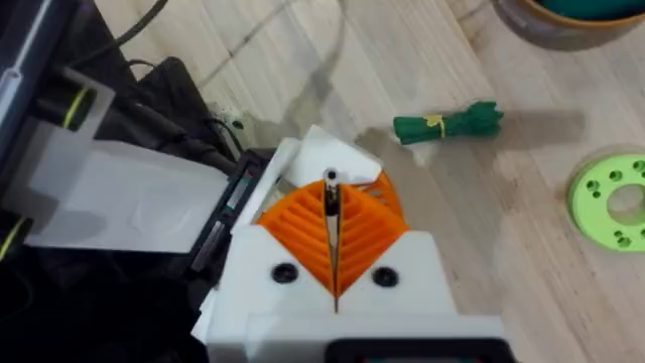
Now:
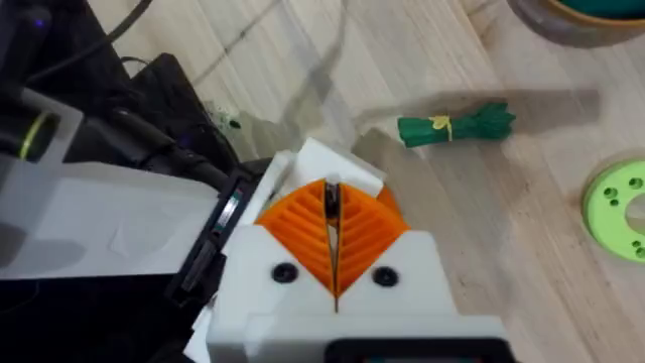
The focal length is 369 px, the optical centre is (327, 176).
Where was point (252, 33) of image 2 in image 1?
[256, 39]
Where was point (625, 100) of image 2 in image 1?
[604, 100]
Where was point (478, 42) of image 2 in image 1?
[468, 47]
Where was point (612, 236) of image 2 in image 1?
[595, 227]
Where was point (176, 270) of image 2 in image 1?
[187, 250]
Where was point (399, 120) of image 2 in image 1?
[395, 119]
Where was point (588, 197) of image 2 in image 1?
[572, 190]
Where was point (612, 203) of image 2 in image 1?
[594, 195]
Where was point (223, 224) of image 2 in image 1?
[232, 206]
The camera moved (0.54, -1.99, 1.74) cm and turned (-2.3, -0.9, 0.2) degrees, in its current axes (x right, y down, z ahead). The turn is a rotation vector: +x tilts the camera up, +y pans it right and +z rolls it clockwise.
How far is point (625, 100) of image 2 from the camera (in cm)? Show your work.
Match in image 1: (604, 100)
Lens distortion: small
Corrected for the turn = (604, 100) rotated by (2.3, 0.9, -0.2) degrees = (616, 82)
Parallax in y = 82 - 100 = -18 px
Pixels from centre = 82 - 176 = -94 px
Depth = (focal length × move down - pixels from centre × move ahead) / parallax = (369 × (-1.99) - (-94) × 1.74) / (-18) = (-734.31 - (-163.56)) / (-18) = -570.75 / (-18) = 31.7 cm
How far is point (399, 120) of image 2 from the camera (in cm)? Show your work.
Match in image 1: (395, 119)
Lens distortion: small
Corrected for the turn = (395, 119) rotated by (2.3, 0.9, -0.2) degrees = (401, 103)
Parallax in y = 103 - 120 = -17 px
Pixels from centre = 103 - 176 = -73 px
Depth = (focal length × move down - pixels from centre × move ahead) / parallax = (369 × (-1.99) - (-73) × 1.74) / (-17) = (-734.31 - (-127.02)) / (-17) = -607.29 / (-17) = 35.7 cm
